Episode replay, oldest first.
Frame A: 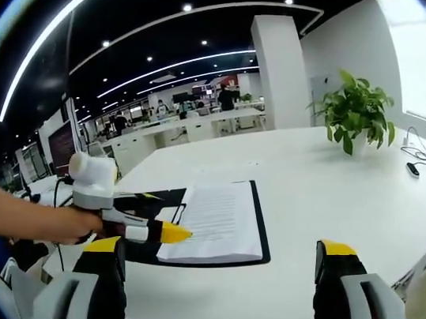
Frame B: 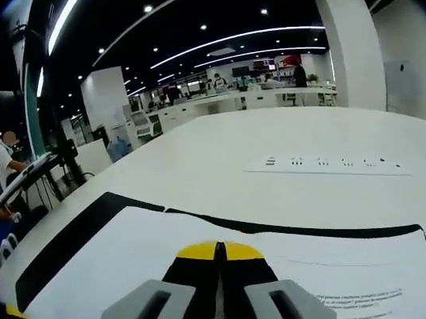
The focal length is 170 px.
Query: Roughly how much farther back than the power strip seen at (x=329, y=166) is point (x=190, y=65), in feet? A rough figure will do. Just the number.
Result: 16
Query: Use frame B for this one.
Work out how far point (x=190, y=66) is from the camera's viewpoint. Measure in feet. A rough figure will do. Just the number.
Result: 17
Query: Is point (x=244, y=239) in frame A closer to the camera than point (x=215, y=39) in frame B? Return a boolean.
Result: true
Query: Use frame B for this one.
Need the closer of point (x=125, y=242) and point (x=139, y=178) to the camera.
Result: point (x=125, y=242)
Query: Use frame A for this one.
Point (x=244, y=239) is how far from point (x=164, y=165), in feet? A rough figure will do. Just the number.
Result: 2
